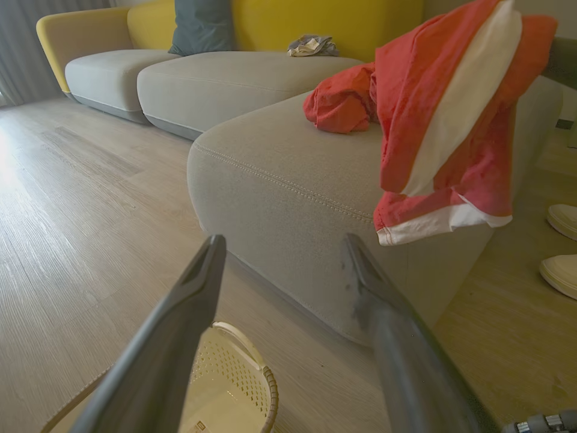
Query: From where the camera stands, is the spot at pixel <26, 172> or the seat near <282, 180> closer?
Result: the seat near <282, 180>
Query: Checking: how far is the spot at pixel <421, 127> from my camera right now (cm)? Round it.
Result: about 17 cm
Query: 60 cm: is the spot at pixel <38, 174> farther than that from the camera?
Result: yes
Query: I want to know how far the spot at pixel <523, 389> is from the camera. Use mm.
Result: about 509 mm
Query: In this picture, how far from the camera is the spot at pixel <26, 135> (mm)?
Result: about 1797 mm
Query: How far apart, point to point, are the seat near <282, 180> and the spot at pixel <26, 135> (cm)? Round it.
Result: about 216 cm
